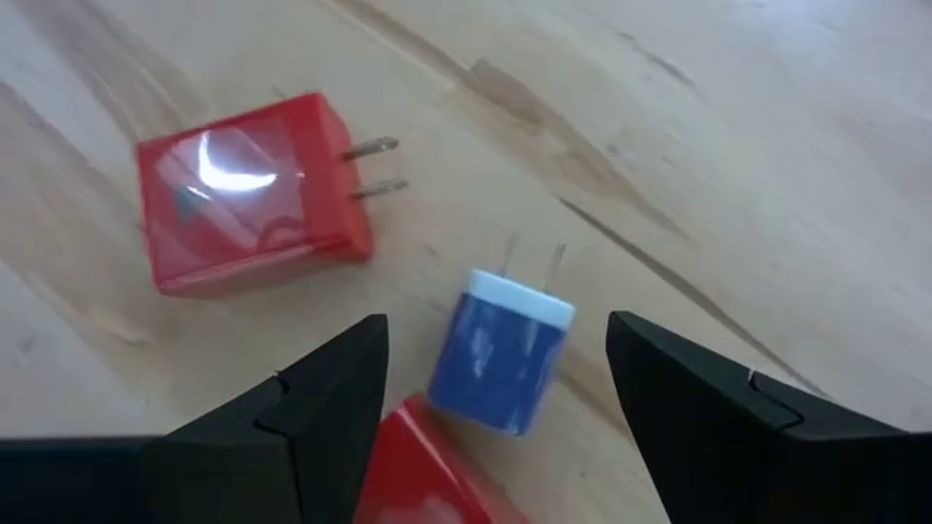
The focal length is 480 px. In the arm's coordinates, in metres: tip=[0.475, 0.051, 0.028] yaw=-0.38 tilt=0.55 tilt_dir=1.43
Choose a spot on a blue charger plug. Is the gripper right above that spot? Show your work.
Blue charger plug: at (510, 325)
Going straight down, the gripper lands at: (514, 342)
Offset right in the image ≈ -0.001 m
Offset up in the image ≈ 0.004 m
Image right, in the arm's axes = (cos(yaw), sin(yaw)) = (cos(-0.38), sin(-0.38)) = (0.929, -0.371)
Image up, in the arm's axes = (-sin(yaw), cos(yaw)) = (0.371, 0.929)
Move = offset right × image right + offset up × image up = -0.001 × (0.929, -0.371) + 0.004 × (0.371, 0.929) = (0.001, 0.004) m
New position = tip + move = (0.475, 0.051) + (0.001, 0.004) = (0.476, 0.055) m
Length of the move = √(0.001² + 0.004²) = 0.004 m
Lined up (within 0.02 m)? 0.004 < 0.02, so yes
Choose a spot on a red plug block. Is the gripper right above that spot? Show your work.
Red plug block: at (254, 213)
Going straight down, the gripper lands at: (514, 342)
Offset right in the image ≈ -0.070 m
Offset up in the image ≈ 0.035 m
Image right, in the arm's axes = (cos(yaw), sin(yaw)) = (cos(-0.38), sin(-0.38)) = (0.929, -0.371)
Image up, in the arm's axes = (-sin(yaw), cos(yaw)) = (0.371, 0.929)
Move = offset right × image right + offset up × image up = -0.070 × (0.929, -0.371) + 0.035 × (0.371, 0.929) = (-0.052, 0.058) m
New position = tip + move = (0.475, 0.051) + (-0.052, 0.058) = (0.423, 0.109) m
Length of the move = √((-0.052)² + 0.058²) = 0.078 m
Lined up (within 0.02 m)? 0.078 ≥ 0.02, so no
